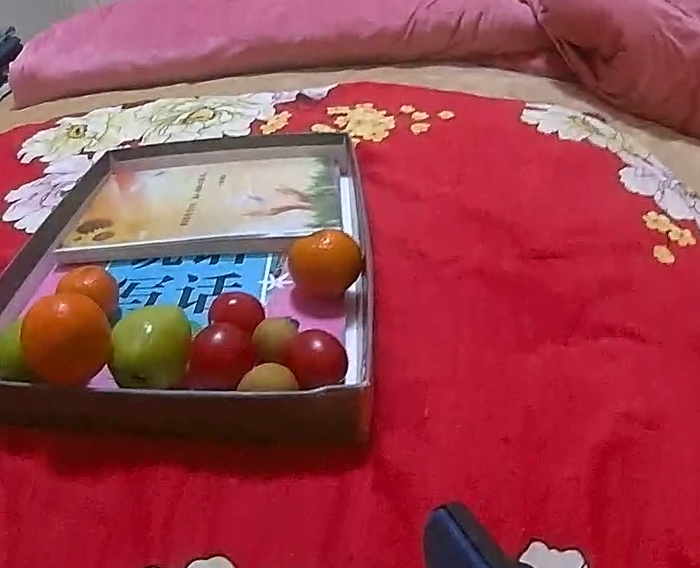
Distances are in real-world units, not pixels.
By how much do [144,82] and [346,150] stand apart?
0.503 m

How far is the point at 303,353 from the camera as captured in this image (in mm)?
234

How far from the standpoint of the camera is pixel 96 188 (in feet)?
1.387

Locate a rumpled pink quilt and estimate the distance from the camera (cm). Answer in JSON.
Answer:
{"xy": [603, 30], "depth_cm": 56.6}

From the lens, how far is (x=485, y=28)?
2.478 feet

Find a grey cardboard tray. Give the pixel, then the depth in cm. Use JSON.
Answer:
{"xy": [156, 412], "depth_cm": 21.4}

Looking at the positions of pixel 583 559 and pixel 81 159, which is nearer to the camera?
pixel 583 559

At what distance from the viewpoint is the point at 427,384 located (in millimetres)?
251

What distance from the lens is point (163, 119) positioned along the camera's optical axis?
567mm

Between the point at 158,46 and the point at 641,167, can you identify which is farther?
the point at 158,46

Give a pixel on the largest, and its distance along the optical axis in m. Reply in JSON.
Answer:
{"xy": [65, 337], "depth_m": 0.199}

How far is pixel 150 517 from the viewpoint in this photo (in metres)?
0.194

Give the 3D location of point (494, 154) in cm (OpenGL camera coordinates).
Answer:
(13.2, 11.5, -44.9)

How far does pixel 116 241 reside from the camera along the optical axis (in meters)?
0.341

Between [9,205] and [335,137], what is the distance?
311 mm

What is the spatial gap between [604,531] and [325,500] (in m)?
0.121

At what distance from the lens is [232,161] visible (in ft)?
1.493

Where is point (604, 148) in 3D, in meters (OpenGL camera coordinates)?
(0.253, 0.135, -0.462)

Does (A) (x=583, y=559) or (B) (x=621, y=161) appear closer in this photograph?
(A) (x=583, y=559)

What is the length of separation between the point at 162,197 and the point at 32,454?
247 millimetres
